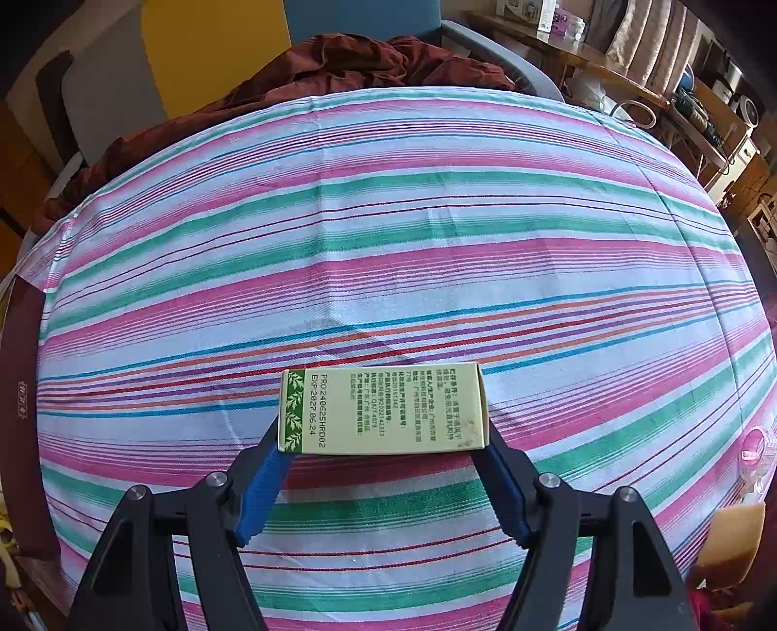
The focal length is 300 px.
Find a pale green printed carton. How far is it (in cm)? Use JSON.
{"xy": [383, 410], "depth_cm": 9.6}
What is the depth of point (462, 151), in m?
0.18
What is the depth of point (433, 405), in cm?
9.6
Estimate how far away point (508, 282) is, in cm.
14.8
